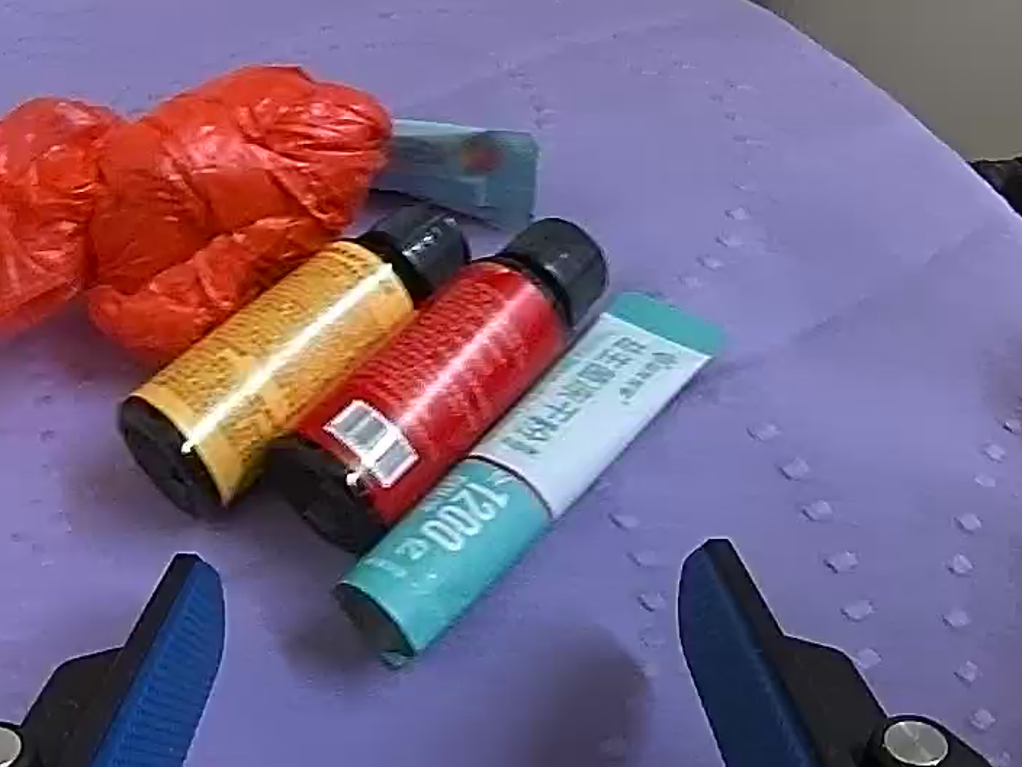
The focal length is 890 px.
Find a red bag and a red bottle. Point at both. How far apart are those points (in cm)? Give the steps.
Red bag: pixel (183, 207), depth ≈ 14.8 cm
Red bottle: pixel (383, 436), depth ≈ 13.0 cm
Gap across the image ≈ 5.2 cm
Depth gap = 14.8 − 13.0 = 1.8 cm
Distance = √(gap across the image² + depth gap²) = √(5.2² + 1.8²) = 5.5 cm
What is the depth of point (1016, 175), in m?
0.339
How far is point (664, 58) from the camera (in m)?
0.237
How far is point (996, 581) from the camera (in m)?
0.131
